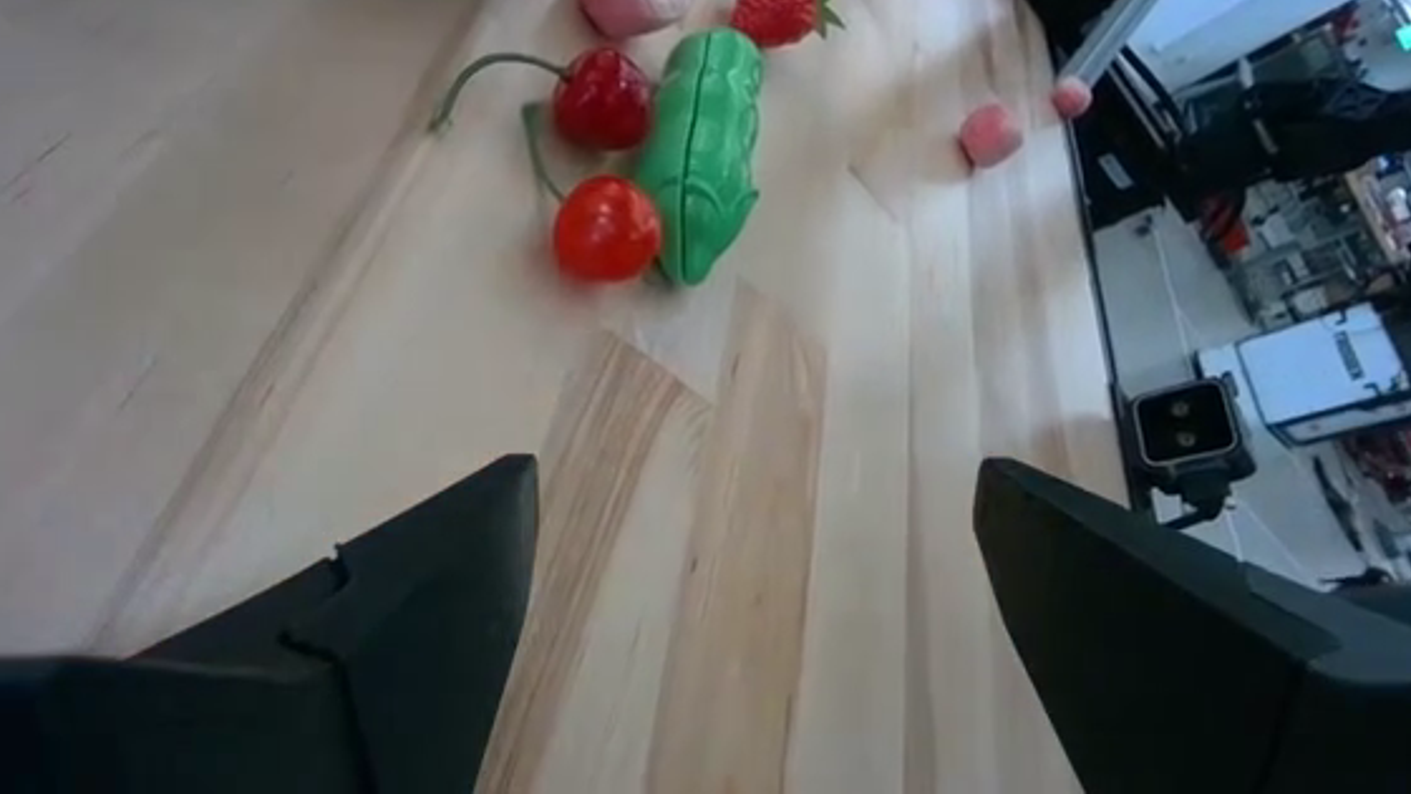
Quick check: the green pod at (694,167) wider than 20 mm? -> yes
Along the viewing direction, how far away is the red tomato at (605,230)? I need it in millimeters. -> It's roughly 186 mm from the lens.
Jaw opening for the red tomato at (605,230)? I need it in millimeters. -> Close to 24 mm.
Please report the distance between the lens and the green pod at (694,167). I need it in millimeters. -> Looks like 210 mm.
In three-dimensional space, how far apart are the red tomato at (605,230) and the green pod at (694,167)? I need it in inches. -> 1.4 in
